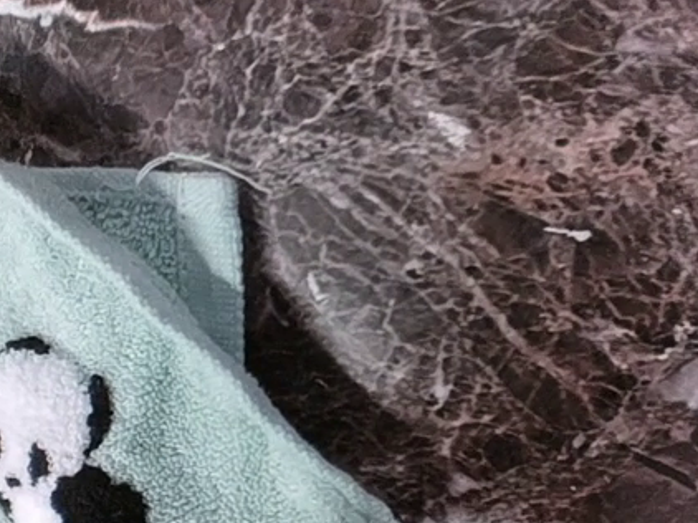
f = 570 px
What's the distance from my viewpoint to the spot at pixel (32, 348)?
Answer: 0.114 m
The spot at pixel (392, 436) is how far from the camera?
Answer: 0.111 m
Straight-line distance, the spot at pixel (392, 436) to the spot at pixel (32, 348)?
Answer: 0.083 m
Estimate how far from the lens the spot at pixel (10, 288) is.
Answer: 0.119 m
What's the length of the vector from the spot at pixel (523, 52) to the spot at pixel (591, 462)?
Answer: 0.081 m
How far back from the lens is the spot at pixel (523, 52)?
Answer: 0.098 m
Assess if the spot at pixel (353, 386) is at a larger distance from the camera than the spot at pixel (682, 144). (Y/N)
Answer: Y
how far between the spot at pixel (10, 288) and the spot at pixel (353, 386)
Answer: 0.084 m
